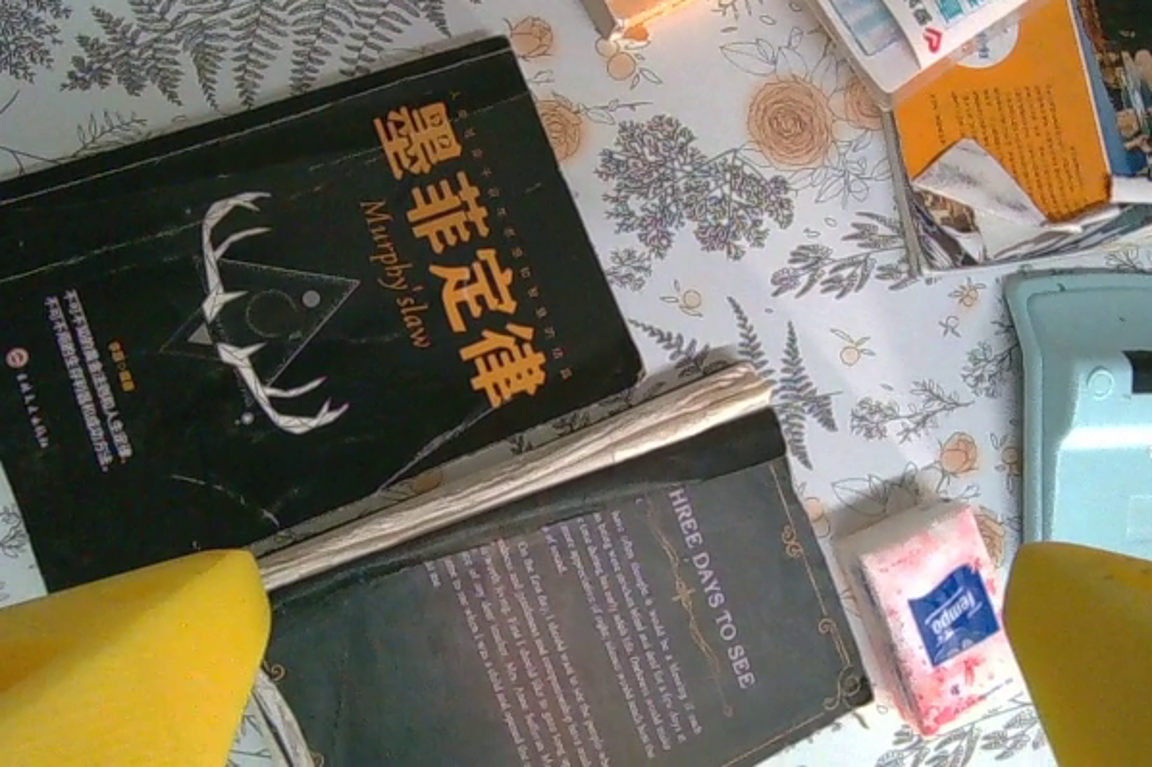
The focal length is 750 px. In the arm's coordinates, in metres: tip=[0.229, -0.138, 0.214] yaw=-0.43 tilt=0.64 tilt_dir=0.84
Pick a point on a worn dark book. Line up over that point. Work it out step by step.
Worn dark book: at (276, 309)
Going straight down, the gripper lands at: (524, 479)
Offset right in the image ≈ -0.087 m
Offset up in the image ≈ 0.060 m
Image right, in the arm's axes = (cos(yaw), sin(yaw)) = (cos(-0.43), sin(-0.43)) = (0.909, -0.417)
Image up, in the arm's axes = (-sin(yaw), cos(yaw)) = (0.417, 0.909)
Move = offset right × image right + offset up × image up = -0.087 × (0.909, -0.417) + 0.060 × (0.417, 0.909) = (-0.054, 0.091) m
Target = tip + move = (0.229, -0.138) + (-0.054, 0.091) = (0.175, -0.047) m
Distance to move = √((-0.054)² + 0.091²) = 0.106 m
Lined up already (within 0.02 m)? 0.106 ≥ 0.02, so no
